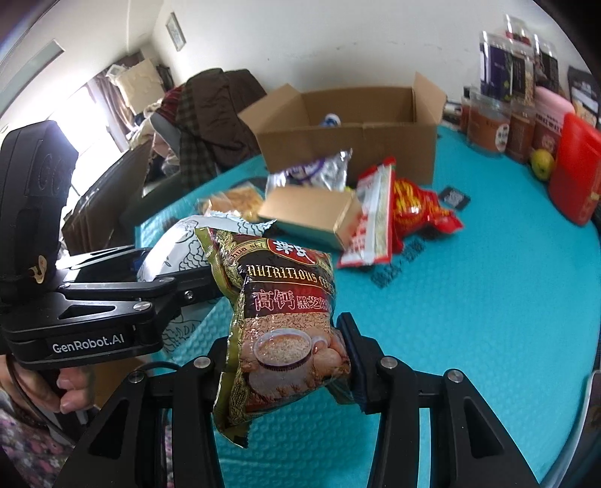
* **line length the cereal bag seen at (282, 319) to pixel (278, 330):** 0.4 cm.
* **point-to-point distance pixel (186, 130)–pixel (468, 343):** 89.6 cm.
* **shallower of pixel (229, 122) and the cereal bag seen at (282, 319):** The cereal bag seen at (282, 319).
* **depth of pixel (356, 220):** 20.9 cm.
